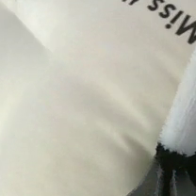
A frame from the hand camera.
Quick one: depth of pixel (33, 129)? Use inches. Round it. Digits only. 7
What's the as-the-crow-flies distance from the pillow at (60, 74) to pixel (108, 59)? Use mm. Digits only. 26
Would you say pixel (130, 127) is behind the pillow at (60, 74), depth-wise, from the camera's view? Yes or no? No
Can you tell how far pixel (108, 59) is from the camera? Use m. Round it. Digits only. 0.17
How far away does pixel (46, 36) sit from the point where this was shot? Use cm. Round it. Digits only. 20
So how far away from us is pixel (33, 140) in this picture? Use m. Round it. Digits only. 0.18
